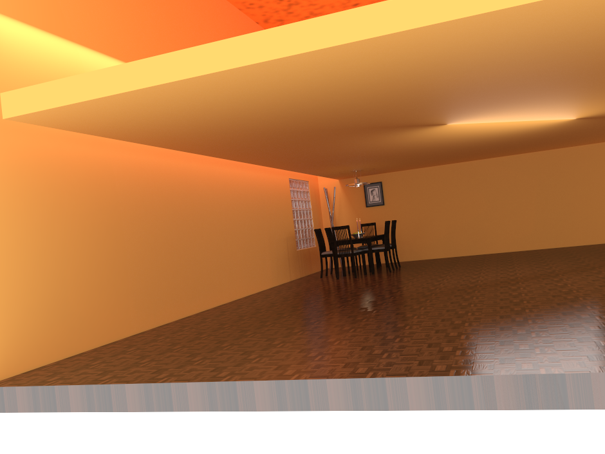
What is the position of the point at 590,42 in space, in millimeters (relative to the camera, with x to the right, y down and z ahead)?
(1722, -1105, 3389)

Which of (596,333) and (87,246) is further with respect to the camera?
(87,246)

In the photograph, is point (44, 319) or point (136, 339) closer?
point (44, 319)

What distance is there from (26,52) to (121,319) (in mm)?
2380

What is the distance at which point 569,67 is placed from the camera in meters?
3.98

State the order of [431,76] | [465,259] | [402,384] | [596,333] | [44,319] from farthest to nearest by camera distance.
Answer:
[465,259], [44,319], [431,76], [596,333], [402,384]

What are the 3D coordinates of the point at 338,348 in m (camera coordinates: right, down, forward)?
(0.24, 0.79, 3.72)

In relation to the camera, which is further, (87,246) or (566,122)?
(566,122)

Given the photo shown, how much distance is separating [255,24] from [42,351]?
21.1 ft

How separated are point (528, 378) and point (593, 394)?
28 centimetres

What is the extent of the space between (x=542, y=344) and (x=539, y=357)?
290 mm

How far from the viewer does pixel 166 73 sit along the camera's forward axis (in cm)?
326

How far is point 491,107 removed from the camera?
5.21 metres

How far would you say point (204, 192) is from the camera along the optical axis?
6942 millimetres

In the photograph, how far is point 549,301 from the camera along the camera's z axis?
4.58m

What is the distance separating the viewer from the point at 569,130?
7.51m

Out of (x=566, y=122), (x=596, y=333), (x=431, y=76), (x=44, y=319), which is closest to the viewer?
(x=596, y=333)

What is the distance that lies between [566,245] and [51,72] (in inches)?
338

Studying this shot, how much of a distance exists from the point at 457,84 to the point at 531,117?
234 cm

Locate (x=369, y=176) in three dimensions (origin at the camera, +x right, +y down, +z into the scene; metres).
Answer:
(1.29, -0.98, 11.01)

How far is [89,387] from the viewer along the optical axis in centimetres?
350

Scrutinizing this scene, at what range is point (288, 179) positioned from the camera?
9730 millimetres

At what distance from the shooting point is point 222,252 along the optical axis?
23.6 ft
